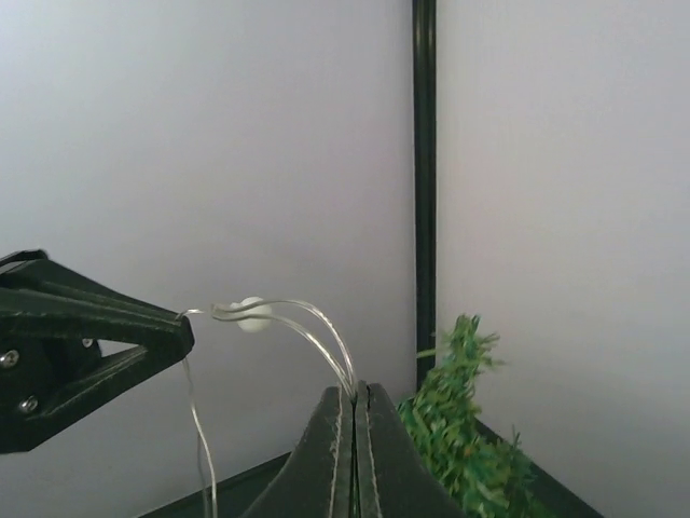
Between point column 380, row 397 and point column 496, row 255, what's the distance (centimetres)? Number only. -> 64.0
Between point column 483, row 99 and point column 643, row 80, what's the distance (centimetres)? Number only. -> 22.7
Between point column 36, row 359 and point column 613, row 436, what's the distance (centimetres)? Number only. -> 65.3
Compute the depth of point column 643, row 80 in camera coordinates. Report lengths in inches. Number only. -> 17.3
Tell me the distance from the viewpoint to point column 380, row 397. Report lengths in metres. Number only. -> 0.084
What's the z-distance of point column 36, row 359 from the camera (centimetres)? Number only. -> 17.0
